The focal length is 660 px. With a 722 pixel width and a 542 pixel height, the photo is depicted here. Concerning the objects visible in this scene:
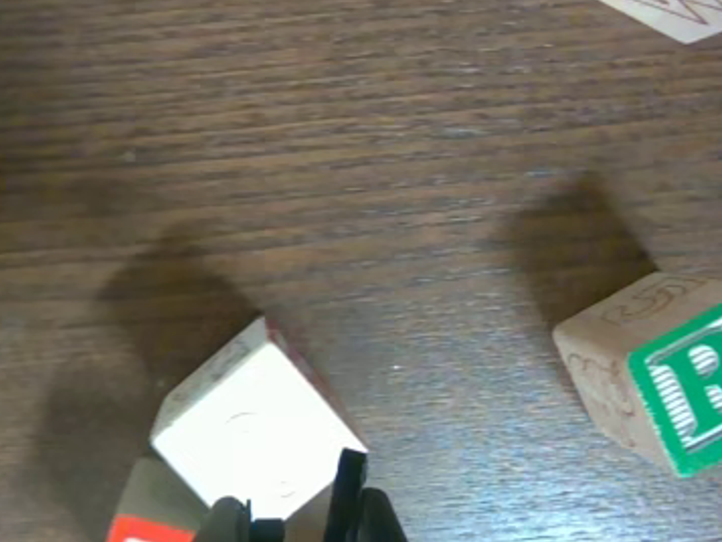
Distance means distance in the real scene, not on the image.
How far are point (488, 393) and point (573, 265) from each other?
0.120 feet

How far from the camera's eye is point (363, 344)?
0.16m

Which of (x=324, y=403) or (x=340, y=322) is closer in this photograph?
(x=324, y=403)

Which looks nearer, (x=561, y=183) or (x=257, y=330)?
(x=257, y=330)

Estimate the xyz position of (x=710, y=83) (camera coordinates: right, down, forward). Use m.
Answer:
(0.081, -0.044, 0.169)

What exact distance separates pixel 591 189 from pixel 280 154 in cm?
7.4

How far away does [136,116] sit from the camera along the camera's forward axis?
14.3 centimetres

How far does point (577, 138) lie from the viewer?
0.16 metres

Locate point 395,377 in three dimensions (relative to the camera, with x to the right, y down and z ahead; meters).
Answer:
(0.008, 0.026, 0.161)

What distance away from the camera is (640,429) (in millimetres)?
146

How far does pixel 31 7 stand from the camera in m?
0.14

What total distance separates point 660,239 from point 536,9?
0.06 m

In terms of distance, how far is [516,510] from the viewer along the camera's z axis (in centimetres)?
17.0

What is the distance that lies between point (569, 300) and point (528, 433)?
34 mm

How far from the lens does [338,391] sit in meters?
0.16

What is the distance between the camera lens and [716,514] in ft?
0.59

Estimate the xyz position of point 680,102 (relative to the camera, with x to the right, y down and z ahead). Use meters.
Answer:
(0.074, -0.039, 0.168)

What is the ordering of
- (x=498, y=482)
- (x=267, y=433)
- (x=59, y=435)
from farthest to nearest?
(x=498, y=482) → (x=59, y=435) → (x=267, y=433)

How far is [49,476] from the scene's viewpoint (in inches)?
5.74

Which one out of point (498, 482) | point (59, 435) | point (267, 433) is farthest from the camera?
point (498, 482)

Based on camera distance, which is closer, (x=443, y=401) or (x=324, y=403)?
(x=324, y=403)

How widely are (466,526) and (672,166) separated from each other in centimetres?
10.0

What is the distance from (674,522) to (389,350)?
8.8 centimetres
